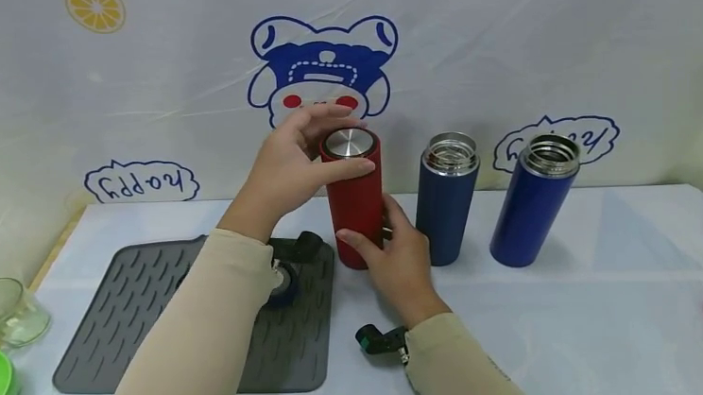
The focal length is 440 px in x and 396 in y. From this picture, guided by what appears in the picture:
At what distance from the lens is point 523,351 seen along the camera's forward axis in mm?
508

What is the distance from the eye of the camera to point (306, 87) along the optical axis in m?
0.583

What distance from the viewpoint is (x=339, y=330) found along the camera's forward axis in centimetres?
54.4

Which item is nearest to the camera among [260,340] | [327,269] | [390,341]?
[390,341]

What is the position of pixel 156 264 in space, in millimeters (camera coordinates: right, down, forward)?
(-276, 105, 633)

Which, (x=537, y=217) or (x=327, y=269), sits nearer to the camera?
(x=537, y=217)

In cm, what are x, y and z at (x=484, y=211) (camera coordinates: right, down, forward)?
(20.2, 2.4, 66.8)

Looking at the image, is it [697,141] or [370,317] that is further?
[697,141]

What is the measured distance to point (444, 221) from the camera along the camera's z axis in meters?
0.538

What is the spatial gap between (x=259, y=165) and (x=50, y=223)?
43.6 centimetres

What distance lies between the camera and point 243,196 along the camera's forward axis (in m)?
0.428

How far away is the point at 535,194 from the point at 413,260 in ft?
0.538

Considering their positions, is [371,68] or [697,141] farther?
[697,141]

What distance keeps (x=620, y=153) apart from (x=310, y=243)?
49.3 cm

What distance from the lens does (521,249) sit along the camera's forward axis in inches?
22.50

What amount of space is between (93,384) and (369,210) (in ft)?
1.277

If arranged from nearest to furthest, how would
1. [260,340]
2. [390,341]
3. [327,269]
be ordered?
[390,341] → [260,340] → [327,269]

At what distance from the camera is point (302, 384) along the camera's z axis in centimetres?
49.6

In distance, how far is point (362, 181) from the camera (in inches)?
19.74

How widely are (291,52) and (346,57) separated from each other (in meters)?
0.068

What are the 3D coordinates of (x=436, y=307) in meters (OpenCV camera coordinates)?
(0.093, 0.132, 0.475)

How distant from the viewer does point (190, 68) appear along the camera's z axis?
0.558 metres

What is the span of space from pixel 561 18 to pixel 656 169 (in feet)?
1.071
